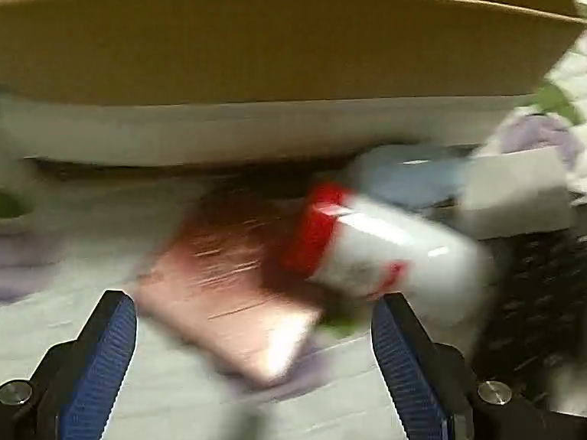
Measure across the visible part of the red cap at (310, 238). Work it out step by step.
Physical span ≈ 3.6 cm
Opposite edges: (296, 272), (335, 183)
Span in the image = √((335 - 296)² + (272 - 183)²) = 97 px
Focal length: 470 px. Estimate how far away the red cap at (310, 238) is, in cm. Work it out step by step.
Distance from the camera = focal length × physical span / span in the image = 470 × 3.6 / 97 = 17.4 cm
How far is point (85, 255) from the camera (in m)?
0.186
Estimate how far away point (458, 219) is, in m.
0.190
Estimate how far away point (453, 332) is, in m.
0.169
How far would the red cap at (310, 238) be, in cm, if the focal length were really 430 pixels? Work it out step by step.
Distance from the camera = focal length × physical span / span in the image = 430 × 3.6 / 97 = 16.0 cm
